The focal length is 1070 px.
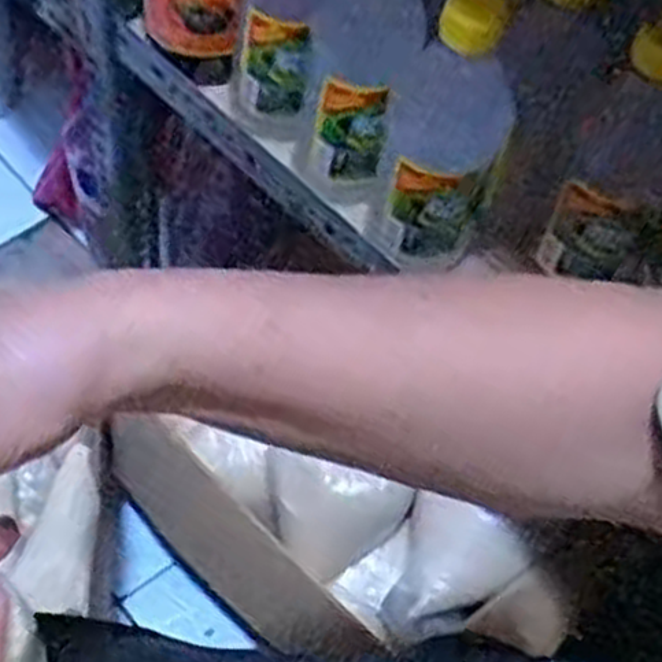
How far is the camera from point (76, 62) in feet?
2.69

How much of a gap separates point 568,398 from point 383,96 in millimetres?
304

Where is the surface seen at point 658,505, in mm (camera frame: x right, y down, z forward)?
(106, 58, 361)

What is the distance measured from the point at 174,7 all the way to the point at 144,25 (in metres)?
0.03

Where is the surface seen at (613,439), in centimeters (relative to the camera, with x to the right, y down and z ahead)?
(8.9, 3.5, 35.2)

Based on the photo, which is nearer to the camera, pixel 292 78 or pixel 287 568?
pixel 292 78

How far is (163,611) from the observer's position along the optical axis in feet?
3.00

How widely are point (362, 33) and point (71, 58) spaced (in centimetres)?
30.3

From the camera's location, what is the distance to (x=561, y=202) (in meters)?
0.60

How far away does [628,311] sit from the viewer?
0.35 metres

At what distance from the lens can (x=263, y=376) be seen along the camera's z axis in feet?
1.10

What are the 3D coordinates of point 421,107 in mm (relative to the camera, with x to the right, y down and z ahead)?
(48, -120, 605)

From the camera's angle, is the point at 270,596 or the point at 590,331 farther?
the point at 270,596

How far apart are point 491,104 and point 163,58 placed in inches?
9.53

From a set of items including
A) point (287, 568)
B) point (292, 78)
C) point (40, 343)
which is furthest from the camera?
point (287, 568)

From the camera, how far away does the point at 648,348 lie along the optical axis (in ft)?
1.13

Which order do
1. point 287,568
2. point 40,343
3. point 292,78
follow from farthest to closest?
1. point 287,568
2. point 292,78
3. point 40,343

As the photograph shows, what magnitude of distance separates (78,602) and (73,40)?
0.41 metres

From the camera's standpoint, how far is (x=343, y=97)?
617mm

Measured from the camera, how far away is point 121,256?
1.00 metres

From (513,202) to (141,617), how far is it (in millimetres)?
512

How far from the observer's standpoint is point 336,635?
759mm
